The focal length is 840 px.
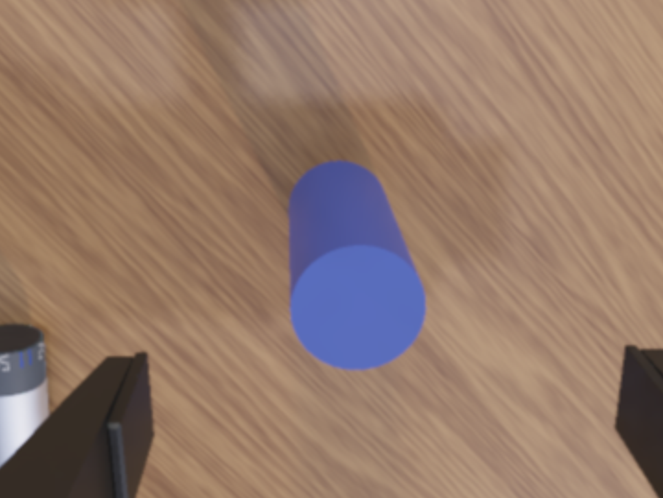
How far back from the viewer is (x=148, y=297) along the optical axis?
10.35 inches

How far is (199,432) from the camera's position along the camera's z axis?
0.281 meters

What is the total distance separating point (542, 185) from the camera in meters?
0.257

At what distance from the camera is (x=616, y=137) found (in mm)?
253

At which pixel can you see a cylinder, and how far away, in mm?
(350, 270), 184 mm

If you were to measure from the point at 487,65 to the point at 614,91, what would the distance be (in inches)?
1.56

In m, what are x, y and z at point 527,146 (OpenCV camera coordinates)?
(0.059, -0.031, 0.253)

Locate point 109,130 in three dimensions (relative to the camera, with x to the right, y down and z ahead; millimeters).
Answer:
(-65, -35, 244)

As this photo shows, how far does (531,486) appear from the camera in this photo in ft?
0.969

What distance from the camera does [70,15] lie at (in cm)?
23.2

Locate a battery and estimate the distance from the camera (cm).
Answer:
[8, 390], 24.8 cm

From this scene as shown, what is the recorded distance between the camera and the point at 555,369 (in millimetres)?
280

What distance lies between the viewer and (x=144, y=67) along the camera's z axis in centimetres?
23.8
